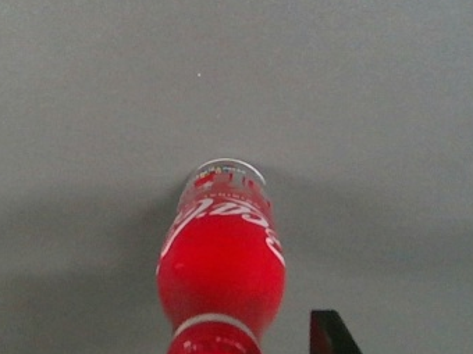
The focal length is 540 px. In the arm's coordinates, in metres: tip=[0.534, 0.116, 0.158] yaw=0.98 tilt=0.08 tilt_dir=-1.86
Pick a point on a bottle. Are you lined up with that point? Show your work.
Bottle: pixel (221, 264)
Where the gripper would land: (161, 266)
Gap right in the picture ≈ 0.021 m
Gap up in the picture ≈ 0.004 m
Picture right, in the arm's axes = (cos(yaw), sin(yaw)) = (cos(0.98), sin(0.98)) = (0.557, 0.830)
Picture up, in the arm's axes = (-sin(yaw), cos(yaw)) = (-0.830, 0.557)
Move = gap right × picture right + gap up × picture up = 0.021 × (0.557, 0.830) + 0.004 × (-0.830, 0.557) = (0.008, 0.020) m
New position = tip + move = (0.534, 0.116) + (0.008, 0.020) = (0.542, 0.136) m
Distance to move = √(0.008² + 0.020²) = 0.022 m
Lined up (within 0.02 m)? 0.022 ≥ 0.02, so no
